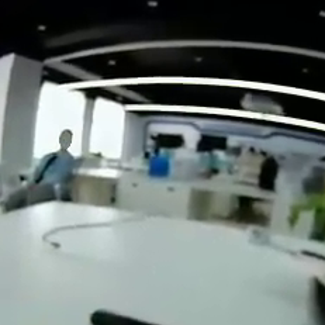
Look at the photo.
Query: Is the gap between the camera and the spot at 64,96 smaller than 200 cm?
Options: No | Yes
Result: No
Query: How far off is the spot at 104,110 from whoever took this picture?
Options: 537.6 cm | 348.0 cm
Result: 537.6 cm
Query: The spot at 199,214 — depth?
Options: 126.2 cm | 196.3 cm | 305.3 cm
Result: 305.3 cm
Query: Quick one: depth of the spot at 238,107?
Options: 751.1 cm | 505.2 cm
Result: 505.2 cm
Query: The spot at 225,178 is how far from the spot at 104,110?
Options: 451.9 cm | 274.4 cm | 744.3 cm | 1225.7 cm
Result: 274.4 cm
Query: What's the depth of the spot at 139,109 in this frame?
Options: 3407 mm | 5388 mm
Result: 5388 mm
